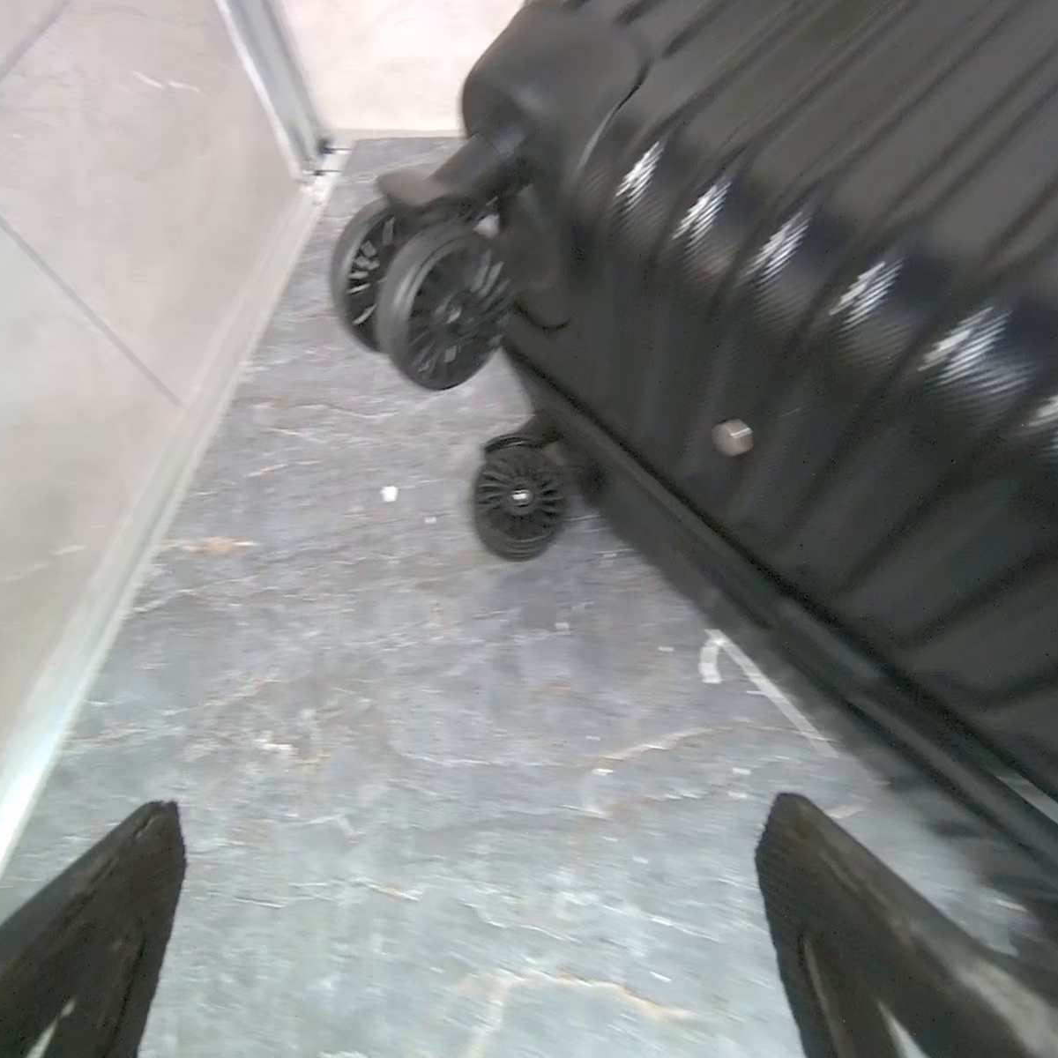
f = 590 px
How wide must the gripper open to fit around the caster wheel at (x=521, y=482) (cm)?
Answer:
~5 cm
